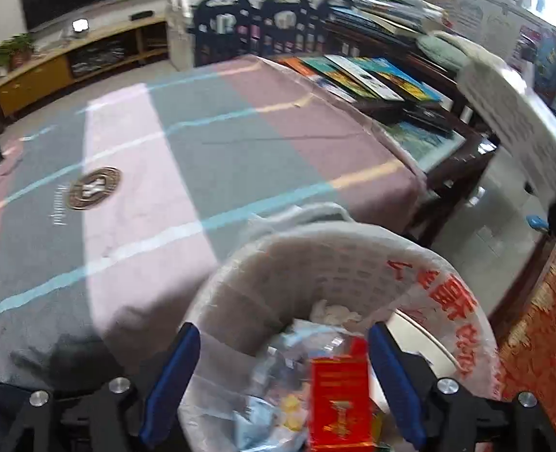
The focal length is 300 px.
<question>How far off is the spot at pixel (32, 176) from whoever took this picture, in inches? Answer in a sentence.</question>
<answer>The spot at pixel (32, 176) appears at a camera distance of 14.0 in.</answer>
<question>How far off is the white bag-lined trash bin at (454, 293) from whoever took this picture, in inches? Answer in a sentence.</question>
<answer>The white bag-lined trash bin at (454, 293) appears at a camera distance of 9.9 in.</answer>
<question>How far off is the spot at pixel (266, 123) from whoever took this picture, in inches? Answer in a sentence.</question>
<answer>The spot at pixel (266, 123) appears at a camera distance of 17.2 in.</answer>
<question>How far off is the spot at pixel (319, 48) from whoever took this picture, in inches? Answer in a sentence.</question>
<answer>The spot at pixel (319, 48) appears at a camera distance of 67.2 in.</answer>
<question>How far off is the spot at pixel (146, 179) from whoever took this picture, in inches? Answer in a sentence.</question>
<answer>The spot at pixel (146, 179) appears at a camera distance of 13.6 in.</answer>
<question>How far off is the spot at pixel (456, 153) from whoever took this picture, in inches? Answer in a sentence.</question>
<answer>The spot at pixel (456, 153) appears at a camera distance of 17.6 in.</answer>
